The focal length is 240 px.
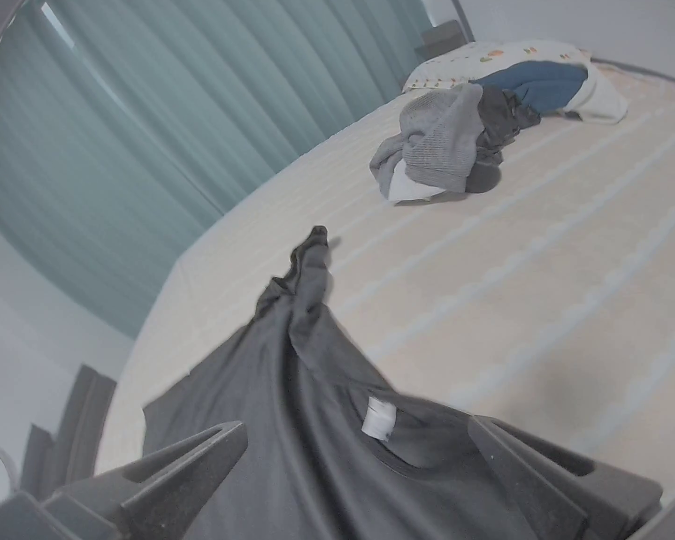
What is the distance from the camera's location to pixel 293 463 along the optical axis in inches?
6.87

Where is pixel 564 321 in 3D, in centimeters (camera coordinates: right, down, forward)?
(17.7, 3.4, 13.9)

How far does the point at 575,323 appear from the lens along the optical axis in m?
0.13

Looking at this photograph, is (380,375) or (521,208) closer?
(380,375)

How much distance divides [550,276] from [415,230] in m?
0.17

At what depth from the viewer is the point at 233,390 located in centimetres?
28.3

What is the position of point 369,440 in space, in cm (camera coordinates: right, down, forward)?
(2.4, 13.2, 16.0)

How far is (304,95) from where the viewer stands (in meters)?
1.21

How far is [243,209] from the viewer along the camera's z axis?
1.03 m

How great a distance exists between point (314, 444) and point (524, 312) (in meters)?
0.21

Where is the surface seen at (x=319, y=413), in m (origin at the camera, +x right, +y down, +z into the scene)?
(-0.018, 0.131, 0.199)

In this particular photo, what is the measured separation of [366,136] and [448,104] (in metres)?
0.52

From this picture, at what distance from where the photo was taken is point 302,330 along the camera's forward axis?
0.28 metres

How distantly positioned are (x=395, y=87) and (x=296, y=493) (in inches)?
69.62

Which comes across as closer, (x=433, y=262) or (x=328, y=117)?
(x=433, y=262)

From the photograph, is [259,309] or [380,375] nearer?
[380,375]

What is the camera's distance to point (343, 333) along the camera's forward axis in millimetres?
249

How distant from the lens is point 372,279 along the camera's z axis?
0.29 meters

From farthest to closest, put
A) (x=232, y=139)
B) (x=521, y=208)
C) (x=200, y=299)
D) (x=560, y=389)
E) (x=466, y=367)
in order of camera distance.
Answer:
(x=232, y=139) > (x=200, y=299) > (x=521, y=208) > (x=466, y=367) > (x=560, y=389)

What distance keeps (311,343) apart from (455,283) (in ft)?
0.53

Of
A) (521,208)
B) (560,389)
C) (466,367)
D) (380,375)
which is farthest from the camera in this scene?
(521,208)

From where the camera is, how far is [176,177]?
1.31 m

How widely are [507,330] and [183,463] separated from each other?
0.705ft
